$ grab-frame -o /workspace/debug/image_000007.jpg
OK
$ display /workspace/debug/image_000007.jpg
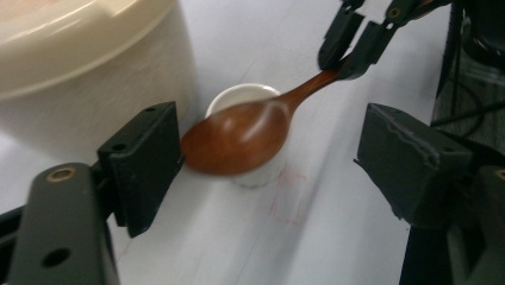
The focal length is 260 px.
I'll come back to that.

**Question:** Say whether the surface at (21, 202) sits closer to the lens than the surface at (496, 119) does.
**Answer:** Yes

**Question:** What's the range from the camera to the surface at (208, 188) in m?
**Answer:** The distance from the camera to the surface at (208, 188) comes out to 0.234 m.

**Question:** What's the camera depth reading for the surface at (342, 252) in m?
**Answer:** The surface at (342, 252) lies at roughly 0.202 m from the camera.

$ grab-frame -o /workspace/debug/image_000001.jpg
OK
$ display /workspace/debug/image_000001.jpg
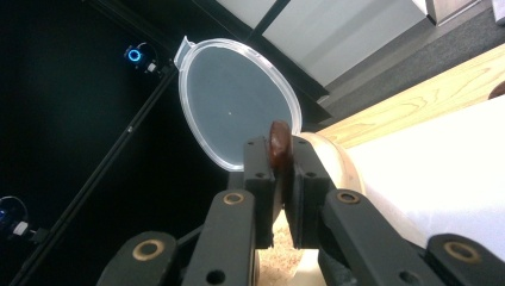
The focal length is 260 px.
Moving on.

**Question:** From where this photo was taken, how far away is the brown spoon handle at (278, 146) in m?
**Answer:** Looking through the camera, the brown spoon handle at (278, 146) is about 0.091 m away.

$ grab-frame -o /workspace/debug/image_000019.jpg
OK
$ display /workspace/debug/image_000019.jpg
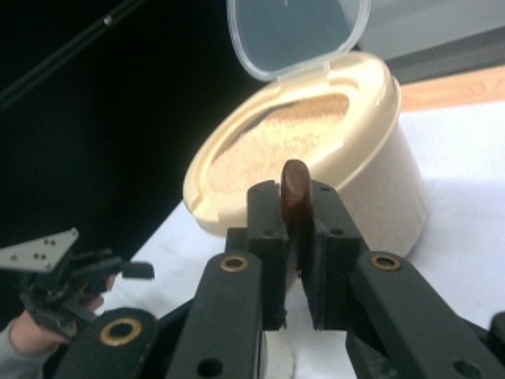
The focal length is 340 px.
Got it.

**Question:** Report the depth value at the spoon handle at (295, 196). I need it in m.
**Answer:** Seen from the camera, the spoon handle at (295, 196) lies at a depth of 0.090 m.

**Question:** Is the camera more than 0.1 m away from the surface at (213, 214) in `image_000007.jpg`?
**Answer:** Yes

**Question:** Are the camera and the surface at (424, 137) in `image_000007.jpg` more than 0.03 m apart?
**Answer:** Yes

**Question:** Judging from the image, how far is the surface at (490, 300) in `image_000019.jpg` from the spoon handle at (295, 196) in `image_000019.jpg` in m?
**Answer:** The 3D distance between the surface at (490, 300) in `image_000019.jpg` and the spoon handle at (295, 196) in `image_000019.jpg` comes to 0.228 m.

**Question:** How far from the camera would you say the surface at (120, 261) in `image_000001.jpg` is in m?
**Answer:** The surface at (120, 261) in `image_000001.jpg` appears at a camera distance of 0.053 m.

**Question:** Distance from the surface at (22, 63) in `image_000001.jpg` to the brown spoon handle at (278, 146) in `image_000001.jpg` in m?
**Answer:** The Euclidean distance from the brown spoon handle at (278, 146) in `image_000001.jpg` to the surface at (22, 63) in `image_000001.jpg` measures 1.330 m.

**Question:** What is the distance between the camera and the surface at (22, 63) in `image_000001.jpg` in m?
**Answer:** The range from the camera to the surface at (22, 63) in `image_000001.jpg` is 1.009 m.

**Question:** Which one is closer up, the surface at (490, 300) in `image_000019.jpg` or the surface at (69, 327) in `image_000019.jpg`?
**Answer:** Of the surface at (69, 327) in `image_000019.jpg` and the surface at (490, 300) in `image_000019.jpg`, the one nearer the lens is the surface at (490, 300) in `image_000019.jpg`.

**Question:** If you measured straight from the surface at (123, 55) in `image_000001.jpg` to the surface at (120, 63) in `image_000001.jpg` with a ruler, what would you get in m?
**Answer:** The distance from the surface at (123, 55) in `image_000001.jpg` to the surface at (120, 63) in `image_000001.jpg` is 0.049 m.

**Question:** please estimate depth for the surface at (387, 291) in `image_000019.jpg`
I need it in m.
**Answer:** The surface at (387, 291) in `image_000019.jpg` is at a depth of 0.062 m.

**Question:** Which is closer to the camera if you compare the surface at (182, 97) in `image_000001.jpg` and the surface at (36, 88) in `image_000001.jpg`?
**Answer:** Checking the surface at (182, 97) in `image_000001.jpg` against the surface at (36, 88) in `image_000001.jpg`, the one with less depth is the surface at (182, 97) in `image_000001.jpg`.

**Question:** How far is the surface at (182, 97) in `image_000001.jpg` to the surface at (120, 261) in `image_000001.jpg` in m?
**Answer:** The surface at (182, 97) in `image_000001.jpg` and the surface at (120, 261) in `image_000001.jpg` sit about 0.256 m from each other.

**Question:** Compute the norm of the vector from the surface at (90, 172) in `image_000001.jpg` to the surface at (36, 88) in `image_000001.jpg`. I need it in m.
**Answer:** The 3D distance between the surface at (90, 172) in `image_000001.jpg` and the surface at (36, 88) in `image_000001.jpg` comes to 0.390 m.

